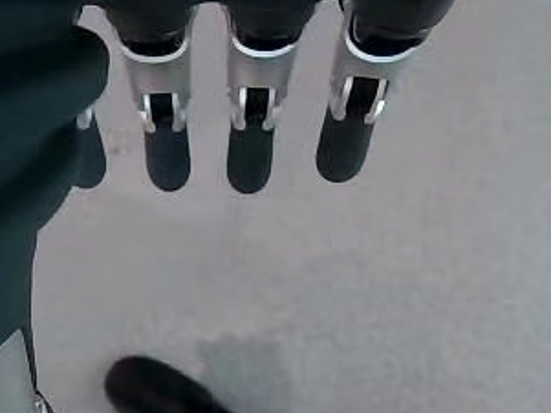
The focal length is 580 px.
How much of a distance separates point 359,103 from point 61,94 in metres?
0.11

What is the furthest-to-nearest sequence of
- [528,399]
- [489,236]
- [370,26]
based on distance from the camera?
[489,236] > [528,399] > [370,26]

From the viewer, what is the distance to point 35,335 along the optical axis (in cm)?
57.6

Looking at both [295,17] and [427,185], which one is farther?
[427,185]

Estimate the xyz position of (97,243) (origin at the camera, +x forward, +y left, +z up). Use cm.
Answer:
(63.0, 19.9, -4.0)

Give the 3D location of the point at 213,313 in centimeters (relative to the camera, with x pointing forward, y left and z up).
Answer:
(62.1, 6.8, -11.6)

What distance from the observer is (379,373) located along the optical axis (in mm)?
621

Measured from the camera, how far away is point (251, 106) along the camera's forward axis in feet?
0.61

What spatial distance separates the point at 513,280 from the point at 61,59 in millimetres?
670

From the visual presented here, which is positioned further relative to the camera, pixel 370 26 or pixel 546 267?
pixel 546 267

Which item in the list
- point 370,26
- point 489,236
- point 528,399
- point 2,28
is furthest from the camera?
point 489,236

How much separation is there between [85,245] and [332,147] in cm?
49.4

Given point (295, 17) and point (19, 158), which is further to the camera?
point (295, 17)

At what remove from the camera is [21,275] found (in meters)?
0.10

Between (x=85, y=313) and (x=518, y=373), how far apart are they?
468mm

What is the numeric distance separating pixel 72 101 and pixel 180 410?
19.33 inches

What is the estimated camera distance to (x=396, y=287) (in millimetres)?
657

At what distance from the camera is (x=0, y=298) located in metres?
0.10

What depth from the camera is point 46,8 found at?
2.76 inches

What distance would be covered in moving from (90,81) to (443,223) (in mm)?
644

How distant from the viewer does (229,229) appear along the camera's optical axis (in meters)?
0.66

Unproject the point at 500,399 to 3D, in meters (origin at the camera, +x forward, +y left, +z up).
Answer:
(0.628, -0.234, -0.204)

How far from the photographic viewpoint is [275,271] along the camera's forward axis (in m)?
0.65
